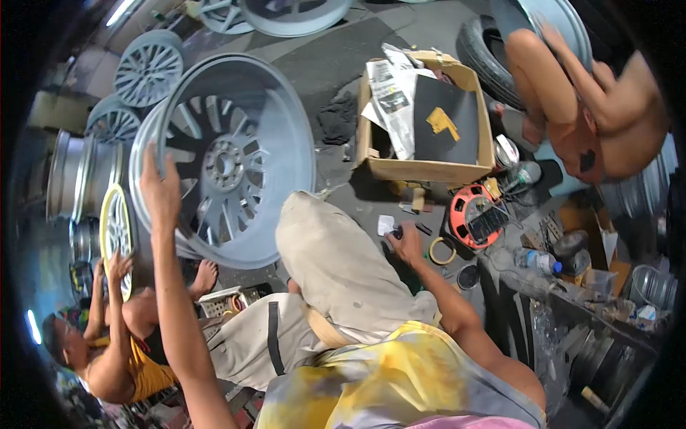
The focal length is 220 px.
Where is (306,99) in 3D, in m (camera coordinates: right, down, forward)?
(-0.175, -0.507, 0.790)

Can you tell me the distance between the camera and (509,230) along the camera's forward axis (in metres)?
0.672

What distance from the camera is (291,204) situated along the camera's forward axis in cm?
31.0

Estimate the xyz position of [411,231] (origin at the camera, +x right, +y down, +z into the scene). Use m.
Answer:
(0.177, 0.024, 0.611)

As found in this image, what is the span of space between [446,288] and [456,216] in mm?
269

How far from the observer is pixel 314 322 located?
375 mm

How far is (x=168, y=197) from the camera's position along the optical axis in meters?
0.231

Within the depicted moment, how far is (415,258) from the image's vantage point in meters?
0.567

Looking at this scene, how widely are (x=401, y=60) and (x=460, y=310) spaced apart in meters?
0.668

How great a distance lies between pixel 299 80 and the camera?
30.95 inches

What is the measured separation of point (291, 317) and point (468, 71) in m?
0.861

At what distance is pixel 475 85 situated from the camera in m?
0.501

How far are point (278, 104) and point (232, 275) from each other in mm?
713

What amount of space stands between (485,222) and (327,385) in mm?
612

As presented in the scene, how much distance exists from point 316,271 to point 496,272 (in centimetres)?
61.9

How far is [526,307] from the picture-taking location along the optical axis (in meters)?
0.468

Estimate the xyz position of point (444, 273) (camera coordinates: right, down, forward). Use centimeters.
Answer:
(33.0, 17.4, 69.8)

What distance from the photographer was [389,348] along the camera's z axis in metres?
0.306
